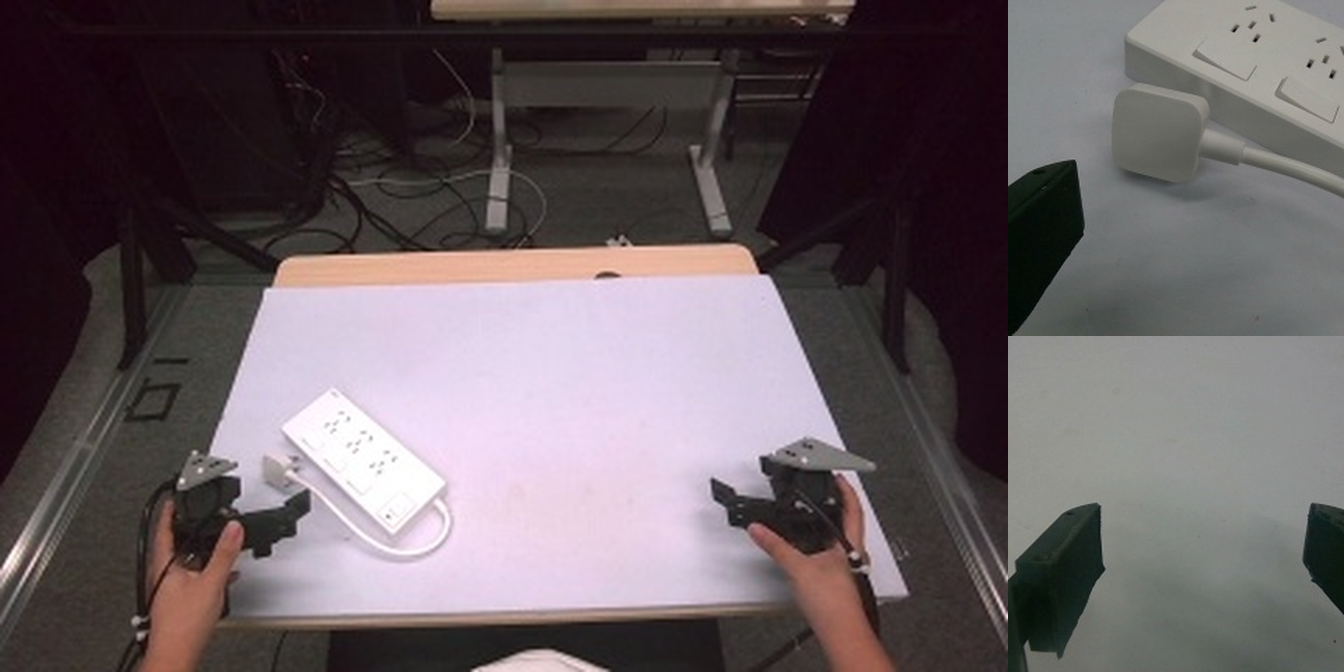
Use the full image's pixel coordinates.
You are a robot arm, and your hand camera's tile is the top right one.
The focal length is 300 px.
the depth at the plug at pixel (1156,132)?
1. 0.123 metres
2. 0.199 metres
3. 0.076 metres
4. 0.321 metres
1
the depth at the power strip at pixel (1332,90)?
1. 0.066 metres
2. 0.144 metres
2
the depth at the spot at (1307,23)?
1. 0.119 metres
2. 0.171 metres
2
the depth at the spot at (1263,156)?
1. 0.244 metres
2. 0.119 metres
2
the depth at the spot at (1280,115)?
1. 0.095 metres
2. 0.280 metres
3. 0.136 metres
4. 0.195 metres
3
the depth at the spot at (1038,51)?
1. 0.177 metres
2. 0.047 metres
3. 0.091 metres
1
